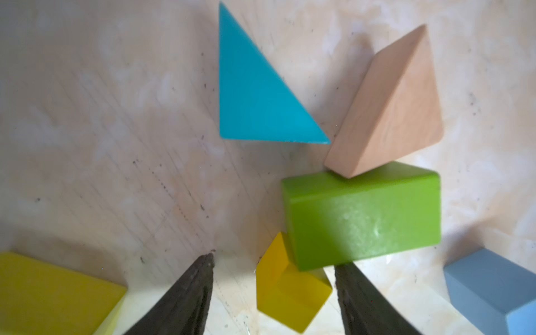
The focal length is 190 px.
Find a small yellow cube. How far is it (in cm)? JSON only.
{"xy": [289, 289], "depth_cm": 7.8}
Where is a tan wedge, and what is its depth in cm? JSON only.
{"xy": [388, 110], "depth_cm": 6.7}
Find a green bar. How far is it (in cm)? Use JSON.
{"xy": [363, 214], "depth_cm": 7.1}
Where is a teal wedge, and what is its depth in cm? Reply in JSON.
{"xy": [255, 96], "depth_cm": 6.1}
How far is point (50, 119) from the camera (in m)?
0.083
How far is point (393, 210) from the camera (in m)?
0.072
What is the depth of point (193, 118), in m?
0.088
